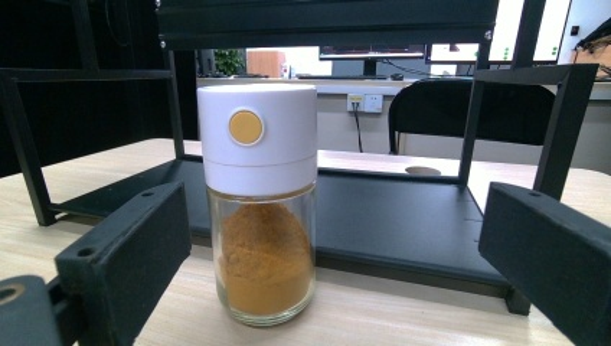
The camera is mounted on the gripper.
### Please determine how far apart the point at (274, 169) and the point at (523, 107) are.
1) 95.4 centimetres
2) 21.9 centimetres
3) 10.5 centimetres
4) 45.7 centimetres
1) 95.4 centimetres

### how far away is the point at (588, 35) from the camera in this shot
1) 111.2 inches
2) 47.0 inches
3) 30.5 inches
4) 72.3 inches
1) 111.2 inches

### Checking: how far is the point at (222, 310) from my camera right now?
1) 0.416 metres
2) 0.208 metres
2) 0.208 metres

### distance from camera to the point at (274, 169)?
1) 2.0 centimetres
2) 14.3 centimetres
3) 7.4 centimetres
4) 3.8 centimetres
2) 14.3 centimetres

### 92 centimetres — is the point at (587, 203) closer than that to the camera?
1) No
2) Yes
2) Yes

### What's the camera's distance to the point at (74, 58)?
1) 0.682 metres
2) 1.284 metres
2) 1.284 metres

